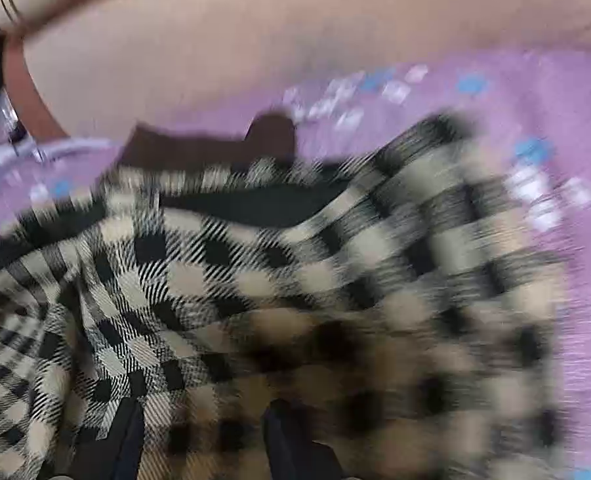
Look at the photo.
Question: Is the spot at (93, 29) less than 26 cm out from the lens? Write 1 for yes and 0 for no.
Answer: 0

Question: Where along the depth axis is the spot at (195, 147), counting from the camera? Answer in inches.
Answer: Looks like 11.8 in.

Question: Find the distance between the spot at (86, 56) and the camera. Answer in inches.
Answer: About 15.1 in.

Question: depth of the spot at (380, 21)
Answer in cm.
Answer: It's roughly 33.3 cm from the lens.

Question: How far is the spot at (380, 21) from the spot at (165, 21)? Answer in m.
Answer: They're about 0.208 m apart.

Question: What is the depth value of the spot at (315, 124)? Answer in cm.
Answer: 31.0 cm, roughly.

